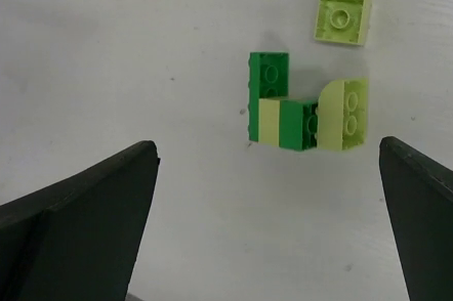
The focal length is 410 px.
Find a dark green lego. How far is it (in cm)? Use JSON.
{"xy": [298, 120], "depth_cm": 26.2}
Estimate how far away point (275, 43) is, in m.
0.31
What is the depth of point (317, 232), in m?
0.31
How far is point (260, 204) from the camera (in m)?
0.33
